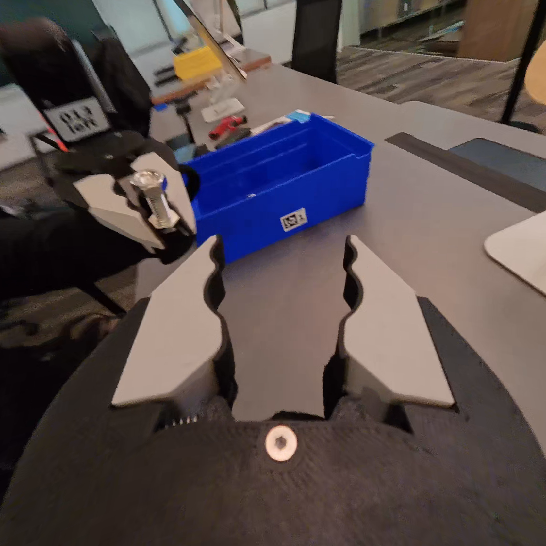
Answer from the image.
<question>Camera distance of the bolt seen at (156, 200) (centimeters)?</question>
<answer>approx. 16.3cm</answer>
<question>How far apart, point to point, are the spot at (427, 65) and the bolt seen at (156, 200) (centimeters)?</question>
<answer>approx. 384.2cm</answer>
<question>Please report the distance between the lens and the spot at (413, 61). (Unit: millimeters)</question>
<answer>approx. 2918mm</answer>
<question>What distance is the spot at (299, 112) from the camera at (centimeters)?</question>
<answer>approx. 85.2cm</answer>
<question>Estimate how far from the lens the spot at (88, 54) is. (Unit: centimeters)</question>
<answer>approx. 148.3cm</answer>
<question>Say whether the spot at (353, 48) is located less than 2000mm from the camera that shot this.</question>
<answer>no</answer>
